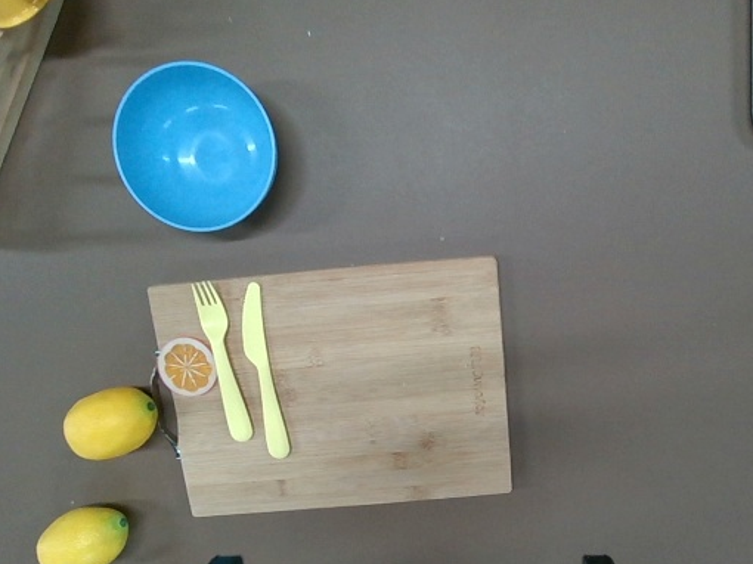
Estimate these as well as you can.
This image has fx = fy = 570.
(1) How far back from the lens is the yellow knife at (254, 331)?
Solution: Roughly 21.4 inches.
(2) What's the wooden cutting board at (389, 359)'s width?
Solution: Roughly 12.8 inches.
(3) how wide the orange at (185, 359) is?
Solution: Roughly 2.2 inches.
